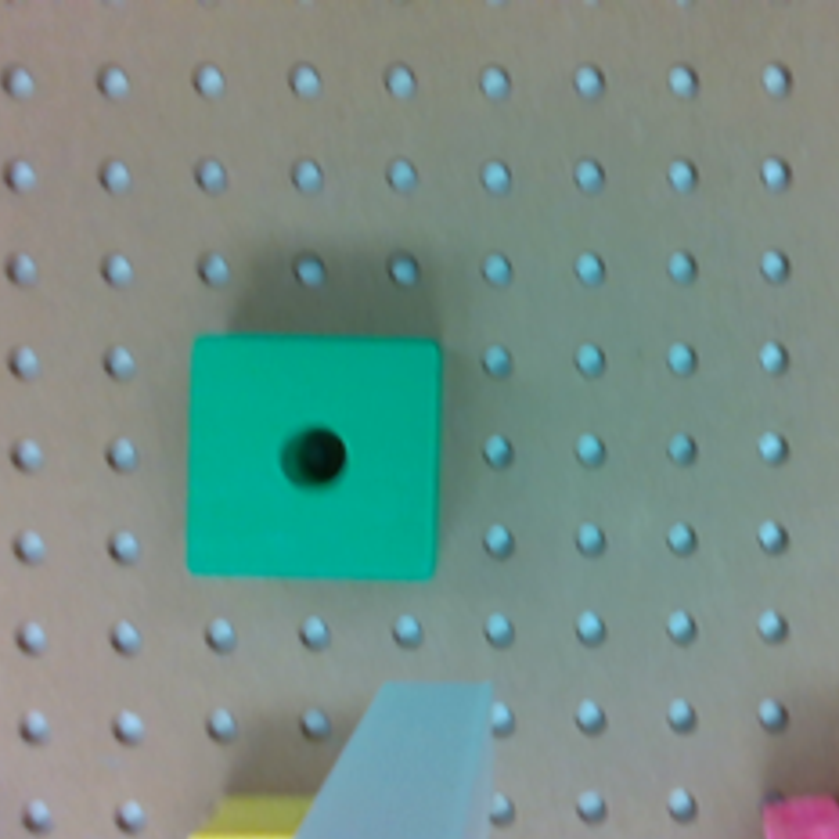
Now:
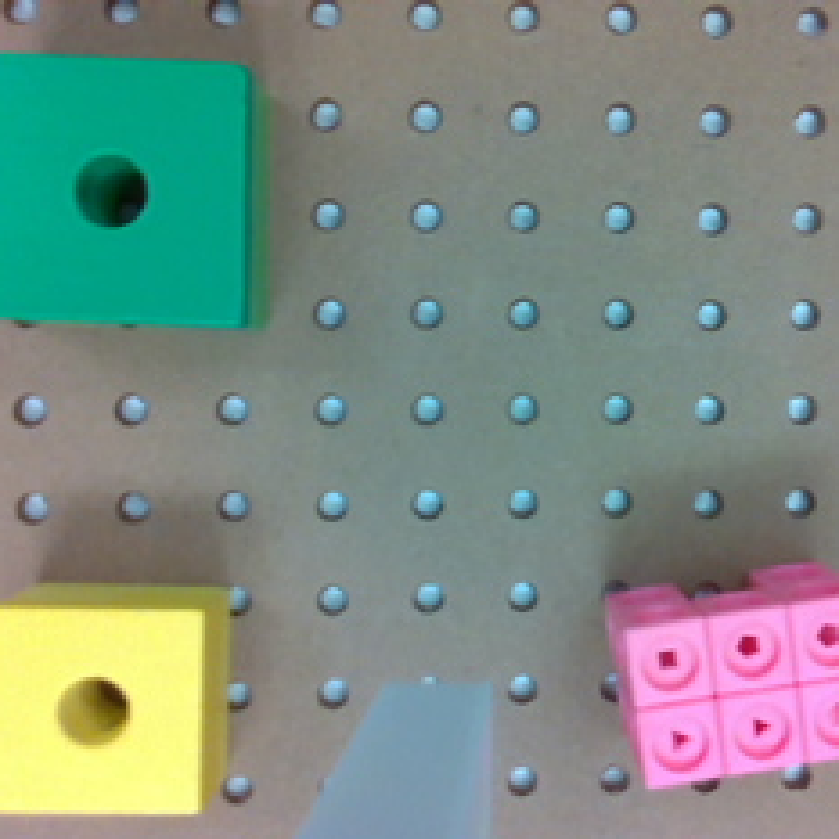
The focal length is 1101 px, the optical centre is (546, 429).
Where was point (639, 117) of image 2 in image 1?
[792, 356]
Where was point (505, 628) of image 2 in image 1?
[665, 837]
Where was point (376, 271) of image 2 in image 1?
[543, 503]
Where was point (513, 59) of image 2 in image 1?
[672, 304]
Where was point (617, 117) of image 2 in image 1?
[771, 355]
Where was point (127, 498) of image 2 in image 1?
[310, 716]
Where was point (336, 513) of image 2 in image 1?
[504, 728]
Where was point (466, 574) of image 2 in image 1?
[628, 786]
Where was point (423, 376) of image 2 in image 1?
[586, 598]
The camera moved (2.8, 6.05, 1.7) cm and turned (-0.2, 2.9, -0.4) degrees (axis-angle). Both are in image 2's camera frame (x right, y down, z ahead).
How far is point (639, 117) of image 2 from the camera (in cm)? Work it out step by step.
In image 1: (792, 356)
Lens distortion: small
With the camera's turn undone = (792, 356) rotated by (0.2, -2.9, 0.4) degrees = (735, 354)
Parallax in y = 354 - 117 = 237 px
Pixels from centre = 354 - 429 = -75 px
Depth = (focal length * move down - pixels from centre * move ahead) / parallax = (1101 * 6.05 - (-75) * 1.7) / 237 = (6661.05 - (-127.5)) / 237 = 6788.55 / 237 = 28.6 cm
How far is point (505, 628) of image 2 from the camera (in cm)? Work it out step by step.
In image 1: (665, 837)
Lens distortion: small
With the camera's turn undone = (665, 837) rotated by (0.2, -2.9, 0.4) degrees = (606, 832)
Parallax in y = 832 - 628 = 204 px
Pixels from centre = 832 - 429 = 403 px
Depth = (focal length * move down - pixels from centre * move ahead) / parallax = (1101 * 6.05 - 403 * 1.7) / 204 = (6661.05 - 685.1) / 204 = 5975.95 / 204 = 29.3 cm
